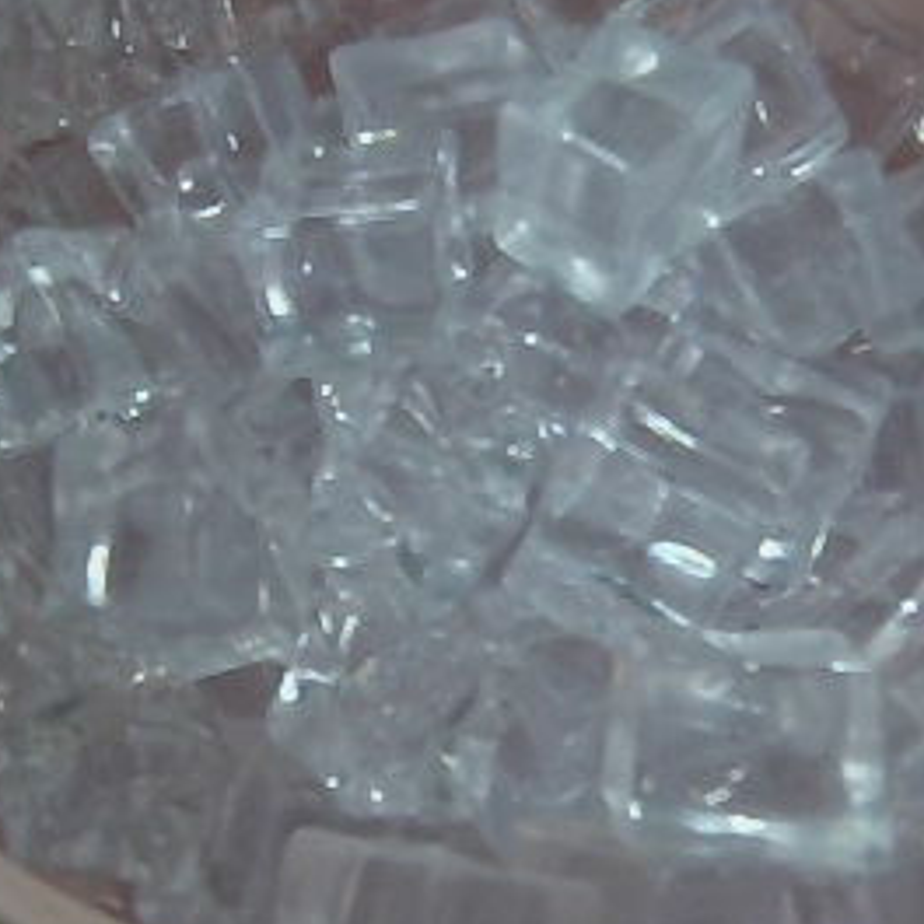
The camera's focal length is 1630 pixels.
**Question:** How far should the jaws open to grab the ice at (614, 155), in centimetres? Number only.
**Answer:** 2.8

